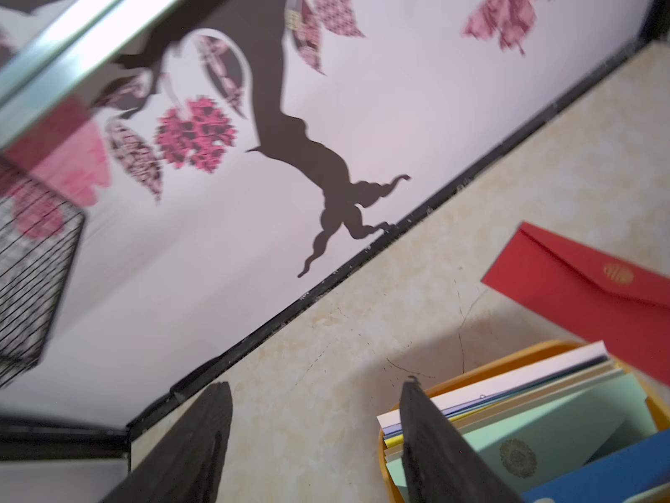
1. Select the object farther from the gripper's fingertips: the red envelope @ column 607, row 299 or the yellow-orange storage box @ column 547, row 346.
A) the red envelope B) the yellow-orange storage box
A
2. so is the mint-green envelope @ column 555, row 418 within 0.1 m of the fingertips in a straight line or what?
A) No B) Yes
A
